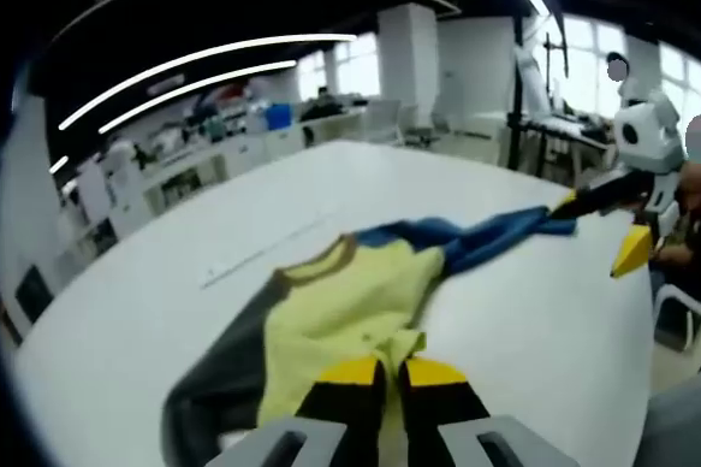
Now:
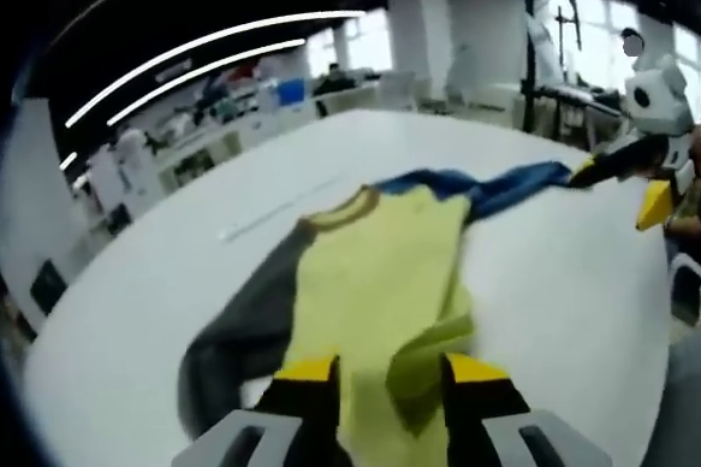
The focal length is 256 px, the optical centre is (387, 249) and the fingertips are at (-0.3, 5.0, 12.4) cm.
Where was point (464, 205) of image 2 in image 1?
[438, 259]
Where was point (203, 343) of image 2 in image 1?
[180, 395]
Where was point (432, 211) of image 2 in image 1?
[407, 265]
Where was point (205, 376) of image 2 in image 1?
[184, 425]
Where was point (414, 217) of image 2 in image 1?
[389, 272]
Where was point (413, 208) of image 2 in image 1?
[389, 263]
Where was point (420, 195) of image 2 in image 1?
[397, 249]
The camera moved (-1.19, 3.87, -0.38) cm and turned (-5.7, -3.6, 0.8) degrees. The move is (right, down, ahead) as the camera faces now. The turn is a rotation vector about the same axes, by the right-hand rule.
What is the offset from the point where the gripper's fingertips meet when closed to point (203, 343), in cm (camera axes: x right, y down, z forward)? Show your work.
In image 1: (180, 395)
Lens distortion: too large to triangulate
Estimated depth: about 19.6 cm
Right of the camera: about -18.6 cm
Down from the camera: about 9.5 cm
From the fingertips = (right, down, depth) - fingertips = (-18.6, 9.5, 19.6) - (-0.3, 5.0, 12.4) = (-18.3, 4.5, 7.2) cm
Between the fingers? no
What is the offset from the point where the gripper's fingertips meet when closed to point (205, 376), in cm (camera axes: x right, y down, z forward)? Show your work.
In image 1: (184, 425)
Lens distortion: too large to triangulate
Estimated depth: about 16.4 cm
Right of the camera: about -16.4 cm
Down from the camera: about 11.4 cm
From the fingertips = (right, down, depth) - fingertips = (-16.4, 11.4, 16.4) - (-0.3, 5.0, 12.4) = (-16.1, 6.4, 4.0) cm
Between the fingers? no
